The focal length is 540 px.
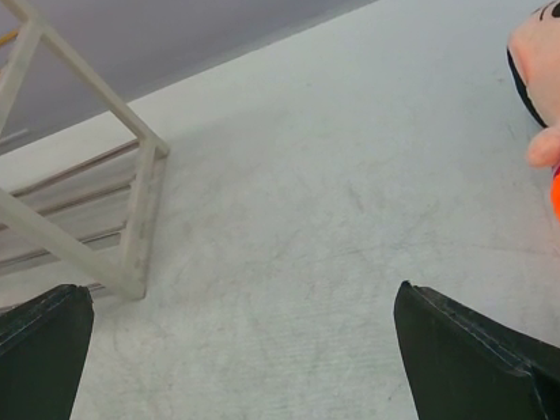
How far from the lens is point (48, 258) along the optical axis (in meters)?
0.576

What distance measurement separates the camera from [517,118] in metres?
0.413

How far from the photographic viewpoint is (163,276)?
0.485 m

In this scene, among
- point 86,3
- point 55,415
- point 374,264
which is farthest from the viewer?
point 86,3

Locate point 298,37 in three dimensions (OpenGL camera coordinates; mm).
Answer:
(19, 189, -594)

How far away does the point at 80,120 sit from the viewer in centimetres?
72.5

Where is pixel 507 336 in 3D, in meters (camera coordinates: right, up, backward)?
(0.043, -0.024, -0.103)

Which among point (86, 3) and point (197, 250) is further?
point (86, 3)

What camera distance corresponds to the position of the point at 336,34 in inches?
22.33

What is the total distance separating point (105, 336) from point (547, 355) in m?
0.444

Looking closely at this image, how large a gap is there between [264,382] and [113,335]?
0.545ft

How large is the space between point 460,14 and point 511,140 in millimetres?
161

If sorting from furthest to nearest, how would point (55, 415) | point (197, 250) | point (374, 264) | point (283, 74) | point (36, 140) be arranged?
point (36, 140) → point (283, 74) → point (197, 250) → point (374, 264) → point (55, 415)

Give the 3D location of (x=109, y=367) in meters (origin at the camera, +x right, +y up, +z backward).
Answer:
(-0.148, -0.137, -0.453)

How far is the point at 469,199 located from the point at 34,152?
58.3 centimetres

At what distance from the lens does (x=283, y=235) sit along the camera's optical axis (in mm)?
450

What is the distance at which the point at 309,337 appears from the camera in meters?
0.388

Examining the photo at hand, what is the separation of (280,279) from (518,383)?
346 millimetres

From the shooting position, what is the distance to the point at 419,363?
0.133 metres

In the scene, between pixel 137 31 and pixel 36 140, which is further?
pixel 36 140

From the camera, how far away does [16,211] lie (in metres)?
0.377

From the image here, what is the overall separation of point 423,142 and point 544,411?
0.379m

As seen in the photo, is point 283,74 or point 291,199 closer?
point 291,199
